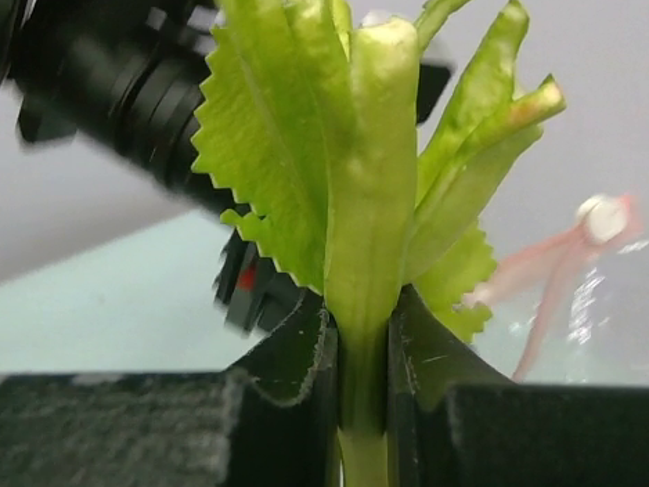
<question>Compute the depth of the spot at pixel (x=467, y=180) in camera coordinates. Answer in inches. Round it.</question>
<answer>5 inches.</answer>
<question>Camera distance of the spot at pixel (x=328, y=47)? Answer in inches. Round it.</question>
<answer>4 inches.</answer>
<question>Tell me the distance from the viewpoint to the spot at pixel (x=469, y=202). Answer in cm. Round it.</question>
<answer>12 centimeters.</answer>
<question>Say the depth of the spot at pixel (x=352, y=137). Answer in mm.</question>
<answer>96 millimeters.</answer>
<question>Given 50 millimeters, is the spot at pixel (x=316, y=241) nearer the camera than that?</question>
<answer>No.</answer>
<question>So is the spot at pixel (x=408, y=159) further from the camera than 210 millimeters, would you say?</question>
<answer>No.</answer>
